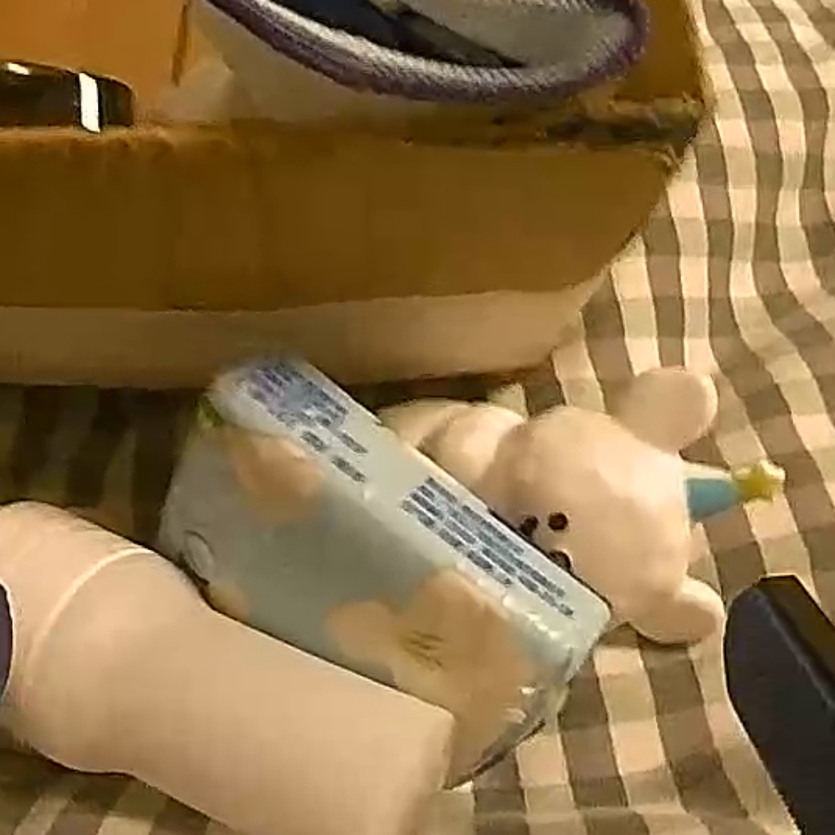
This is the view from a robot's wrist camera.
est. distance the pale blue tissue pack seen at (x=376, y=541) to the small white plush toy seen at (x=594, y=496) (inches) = 1.6
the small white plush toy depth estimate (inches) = 6.5
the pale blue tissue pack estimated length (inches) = 3.2
